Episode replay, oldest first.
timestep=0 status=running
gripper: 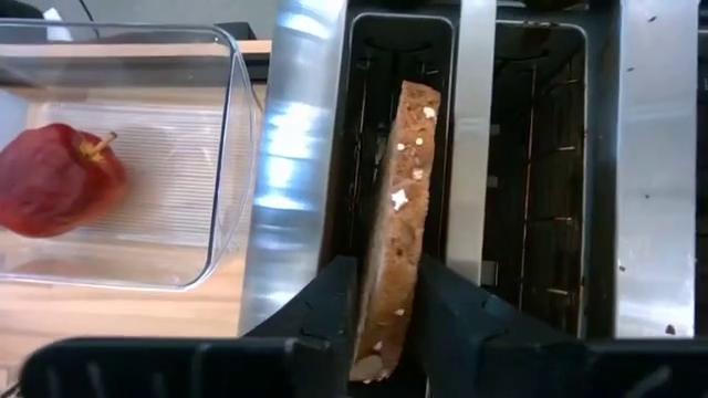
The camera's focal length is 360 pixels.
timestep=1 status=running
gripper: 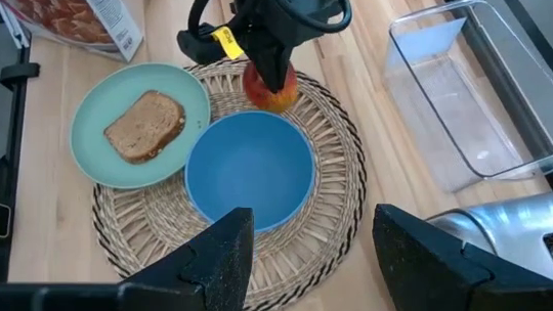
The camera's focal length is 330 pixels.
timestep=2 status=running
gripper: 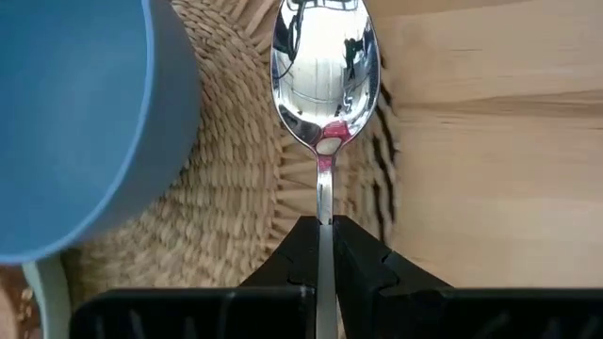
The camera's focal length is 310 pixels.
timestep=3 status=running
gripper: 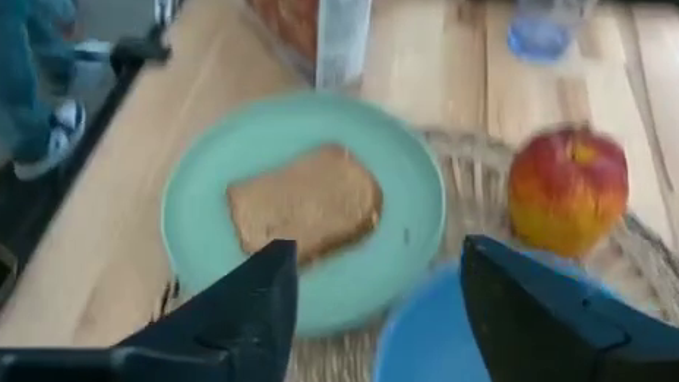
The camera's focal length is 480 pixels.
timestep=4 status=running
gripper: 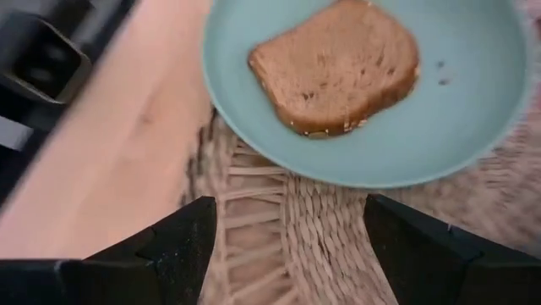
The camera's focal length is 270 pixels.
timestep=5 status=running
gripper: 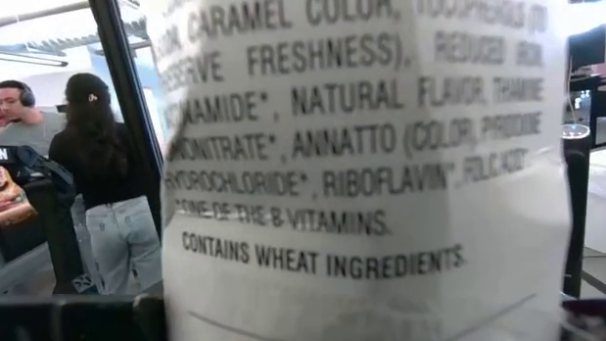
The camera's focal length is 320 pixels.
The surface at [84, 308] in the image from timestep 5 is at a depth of 3.5 cm.
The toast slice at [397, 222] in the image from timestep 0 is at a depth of 9.2 cm.
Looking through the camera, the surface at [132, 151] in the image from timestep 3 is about 40.4 cm away.
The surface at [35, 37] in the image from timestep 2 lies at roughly 16.9 cm from the camera.
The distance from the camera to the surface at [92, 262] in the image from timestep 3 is 34.6 cm.
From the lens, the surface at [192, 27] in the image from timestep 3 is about 49.9 cm away.
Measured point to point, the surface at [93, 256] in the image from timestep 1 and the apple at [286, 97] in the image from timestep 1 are 32.1 cm apart.
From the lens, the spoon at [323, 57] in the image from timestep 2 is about 11.8 cm away.
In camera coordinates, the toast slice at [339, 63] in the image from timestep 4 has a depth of 17.8 cm.
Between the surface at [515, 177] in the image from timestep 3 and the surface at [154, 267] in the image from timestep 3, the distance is 25.8 cm.
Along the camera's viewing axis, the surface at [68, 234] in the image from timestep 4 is 17.4 cm out.
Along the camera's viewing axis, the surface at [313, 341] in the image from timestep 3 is 30.9 cm out.
